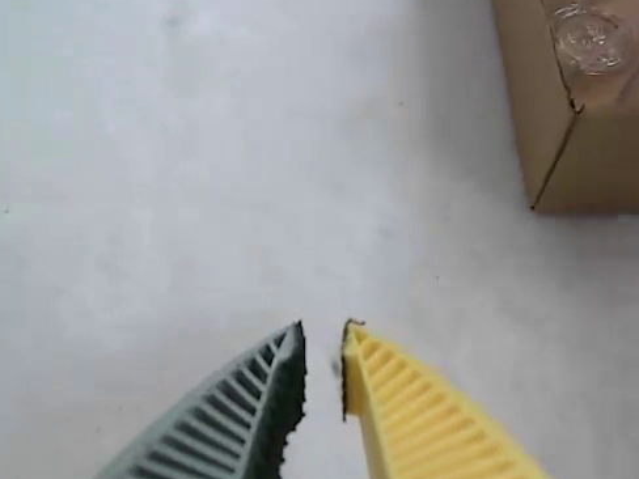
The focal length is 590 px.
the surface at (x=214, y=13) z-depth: 23.1 centimetres
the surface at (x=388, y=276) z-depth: 19.1 centimetres
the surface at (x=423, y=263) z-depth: 19.3 centimetres
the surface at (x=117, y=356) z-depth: 18.4 centimetres
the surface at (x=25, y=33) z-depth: 22.7 centimetres
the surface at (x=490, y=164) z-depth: 20.7 centimetres
